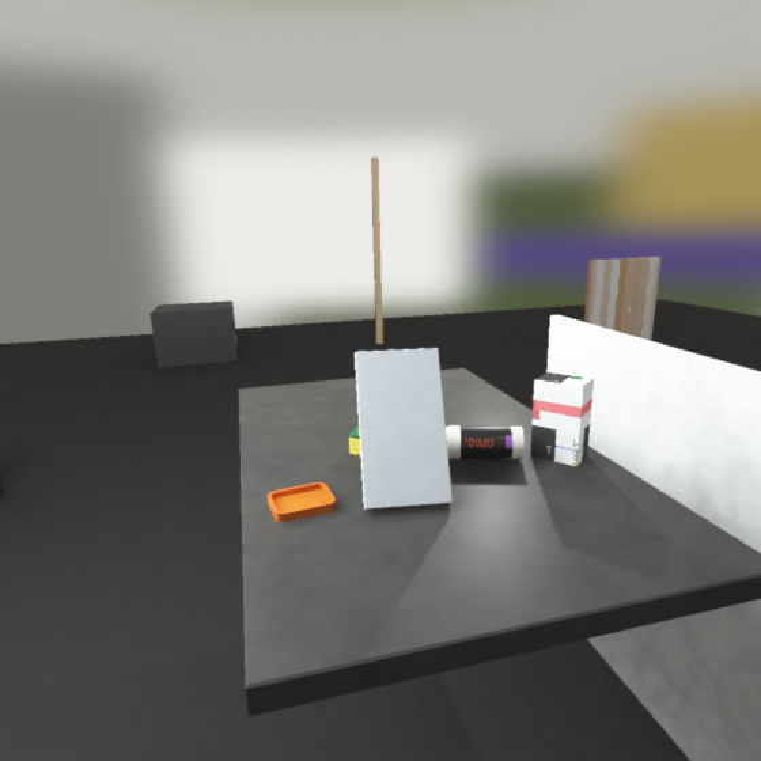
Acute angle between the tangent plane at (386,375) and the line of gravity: 29 degrees
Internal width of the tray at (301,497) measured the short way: 5.2 cm
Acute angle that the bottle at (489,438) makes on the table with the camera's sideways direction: 4 degrees
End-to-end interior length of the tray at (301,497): 6.5 cm
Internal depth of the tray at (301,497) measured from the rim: 0.8 cm
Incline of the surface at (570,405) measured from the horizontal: 90 degrees
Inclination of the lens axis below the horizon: 16 degrees
